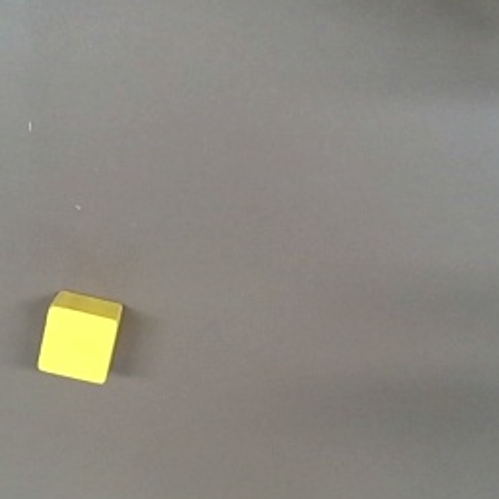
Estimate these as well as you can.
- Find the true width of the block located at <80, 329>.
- approximately 4.8 centimeters
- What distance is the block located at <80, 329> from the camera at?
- approximately 53.2 centimeters
